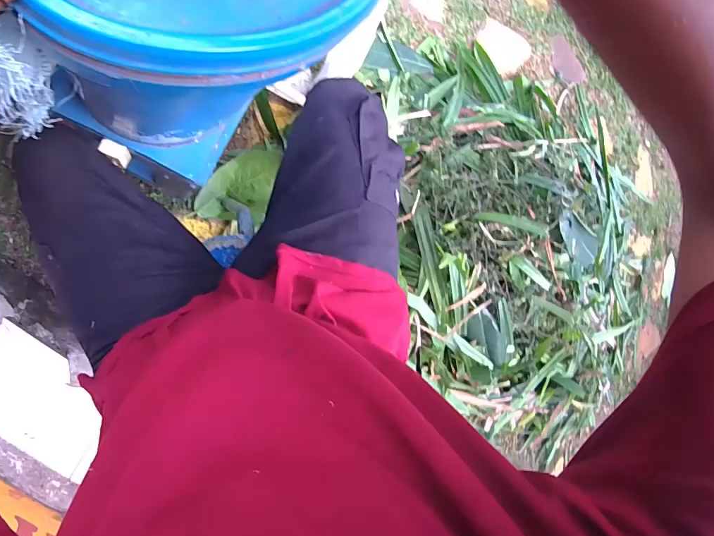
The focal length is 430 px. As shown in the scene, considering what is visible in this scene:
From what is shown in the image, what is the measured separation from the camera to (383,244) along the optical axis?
0.536 metres

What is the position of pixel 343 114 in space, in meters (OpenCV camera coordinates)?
(-0.011, -0.212, 0.578)

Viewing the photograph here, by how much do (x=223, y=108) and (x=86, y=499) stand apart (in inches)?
18.43

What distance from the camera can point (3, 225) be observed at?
2.600ft

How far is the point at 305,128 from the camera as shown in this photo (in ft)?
1.954

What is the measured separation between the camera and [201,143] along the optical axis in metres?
0.594

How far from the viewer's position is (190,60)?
0.736ft

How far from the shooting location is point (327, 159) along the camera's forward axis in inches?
22.07

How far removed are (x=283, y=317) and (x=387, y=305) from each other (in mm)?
137

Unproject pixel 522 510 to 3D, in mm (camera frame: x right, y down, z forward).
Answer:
(91, 115, 181)

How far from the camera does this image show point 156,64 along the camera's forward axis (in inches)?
8.59

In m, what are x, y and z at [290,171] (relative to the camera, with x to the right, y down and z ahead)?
(-0.089, -0.135, 0.593)

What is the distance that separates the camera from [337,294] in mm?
488

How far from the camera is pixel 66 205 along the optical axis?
41.2 cm
